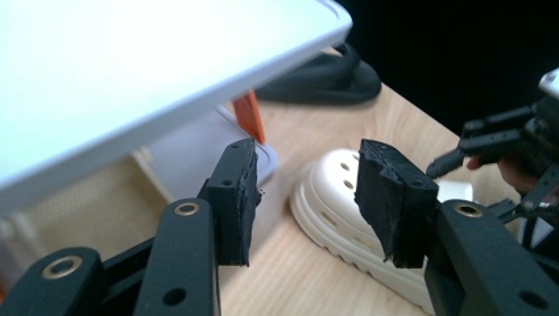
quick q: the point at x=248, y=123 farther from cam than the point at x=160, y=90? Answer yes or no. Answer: yes
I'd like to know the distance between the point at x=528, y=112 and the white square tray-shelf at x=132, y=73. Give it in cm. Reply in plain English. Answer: It comes to 32.3 cm.
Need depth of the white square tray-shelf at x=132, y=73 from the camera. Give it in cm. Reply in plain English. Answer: I'd say 10.4 cm.
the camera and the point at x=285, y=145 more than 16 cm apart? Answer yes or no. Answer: yes
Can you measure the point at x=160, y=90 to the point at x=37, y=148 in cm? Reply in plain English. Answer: Roughly 4.1 cm in a straight line.
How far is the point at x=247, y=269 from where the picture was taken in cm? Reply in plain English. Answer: Maybe 24.3 cm.
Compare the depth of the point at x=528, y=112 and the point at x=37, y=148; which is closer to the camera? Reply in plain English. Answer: The point at x=37, y=148 is nearer.
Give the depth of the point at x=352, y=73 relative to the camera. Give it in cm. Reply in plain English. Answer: Around 44.4 cm.
